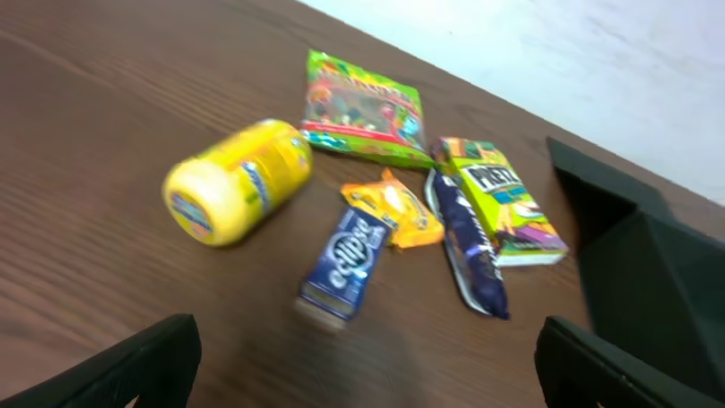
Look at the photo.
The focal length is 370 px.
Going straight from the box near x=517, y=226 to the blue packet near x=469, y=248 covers 5.6 cm.
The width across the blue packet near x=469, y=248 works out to 3.5 cm.
